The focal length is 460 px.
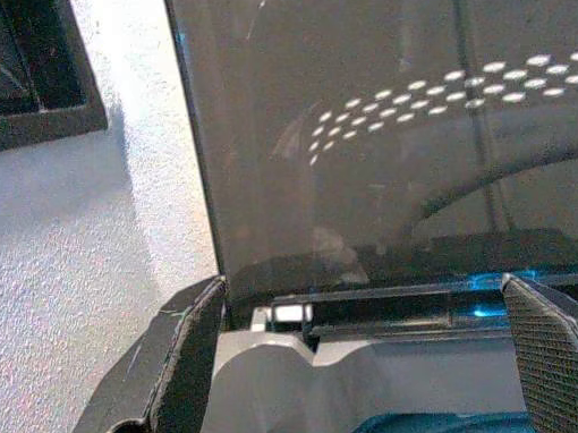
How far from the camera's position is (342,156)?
0.30 metres

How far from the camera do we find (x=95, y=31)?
0.43 meters

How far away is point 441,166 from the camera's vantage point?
0.29 metres

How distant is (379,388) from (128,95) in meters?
0.36

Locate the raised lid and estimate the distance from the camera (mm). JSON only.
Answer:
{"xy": [416, 120], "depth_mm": 288}

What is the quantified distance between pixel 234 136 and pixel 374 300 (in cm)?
15.1

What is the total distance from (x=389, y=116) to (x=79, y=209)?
269mm

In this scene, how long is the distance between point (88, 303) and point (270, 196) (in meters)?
0.19

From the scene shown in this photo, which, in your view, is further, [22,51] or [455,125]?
[22,51]

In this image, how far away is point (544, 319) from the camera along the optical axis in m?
0.09

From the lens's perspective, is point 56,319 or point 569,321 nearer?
point 569,321

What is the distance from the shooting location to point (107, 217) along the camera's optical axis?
0.43m

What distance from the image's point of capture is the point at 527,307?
99 mm

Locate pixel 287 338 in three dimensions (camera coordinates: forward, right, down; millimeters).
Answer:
(323, -1, 86)

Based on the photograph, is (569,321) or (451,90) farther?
(451,90)

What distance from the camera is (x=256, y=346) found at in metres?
0.32

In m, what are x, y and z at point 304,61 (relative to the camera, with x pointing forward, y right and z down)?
(0.290, 0.010, -0.096)

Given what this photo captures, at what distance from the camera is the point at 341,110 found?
0.967 ft
